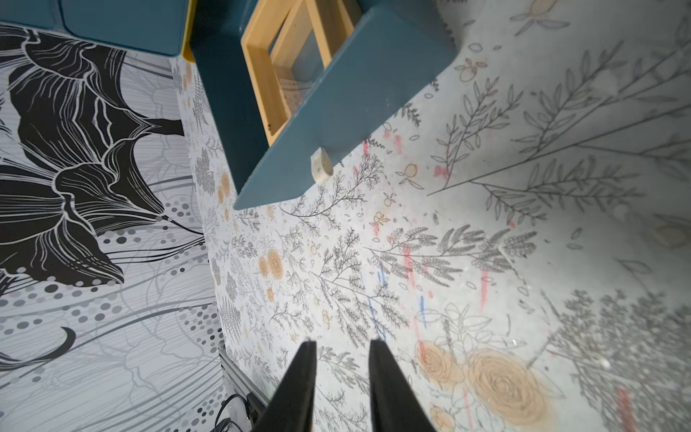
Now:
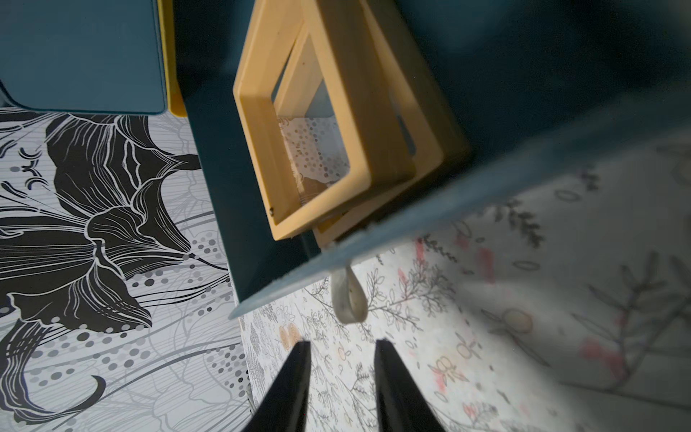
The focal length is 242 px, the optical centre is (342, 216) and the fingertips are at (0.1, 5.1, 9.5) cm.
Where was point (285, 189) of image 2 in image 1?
[278, 114]
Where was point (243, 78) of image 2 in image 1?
[252, 30]
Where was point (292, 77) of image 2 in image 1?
[285, 36]
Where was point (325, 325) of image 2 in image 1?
[301, 234]
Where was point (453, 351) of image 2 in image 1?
[382, 205]
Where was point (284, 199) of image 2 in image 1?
[277, 120]
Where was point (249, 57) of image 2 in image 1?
[261, 10]
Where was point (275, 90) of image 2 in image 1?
[271, 45]
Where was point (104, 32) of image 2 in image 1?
out of view
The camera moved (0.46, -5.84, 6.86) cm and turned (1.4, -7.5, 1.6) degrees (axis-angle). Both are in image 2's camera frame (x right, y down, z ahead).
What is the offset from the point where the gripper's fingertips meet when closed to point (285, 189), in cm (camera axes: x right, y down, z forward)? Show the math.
Same point in image 1: (278, 114)
Lens distortion: small, but non-square pixels can throw off triangulation
Depth by eye: about 14.0 cm
Right of the camera: about -3.3 cm
Down from the camera: about -1.4 cm
From the fingertips = (right, down, depth) - fingertips = (-3.3, -1.4, 14.0) - (0.1, 5.1, 9.5) = (-3.4, -6.5, 4.5) cm
Would closing now pinch that exact spot? no
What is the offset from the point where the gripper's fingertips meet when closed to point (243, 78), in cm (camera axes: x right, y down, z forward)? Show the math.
Same point in image 1: (252, 30)
Lens distortion: small
With the camera's turn undone = (252, 30) rotated by (-1.4, 7.5, -1.6) degrees = (283, 48)
Parallax in x = 283 - 243 = 40 px
Pixels from centre = 283 - 342 = -59 px
Depth = (focal length * move right - pixels from centre * move ahead) / parallax = (242 * 0.46 - (-59) * 6.86) / 40 = (111.32 - (-404.74)) / 40 = 516.06 / 40 = 12.9 cm
Right of the camera: about -5.3 cm
Down from the camera: about -6.9 cm
From the fingertips = (right, down, depth) - fingertips = (-5.3, -6.9, 12.9) - (0.1, 5.1, 9.5) = (-5.4, -12.0, 3.4) cm
Would closing now pinch that exact spot? no
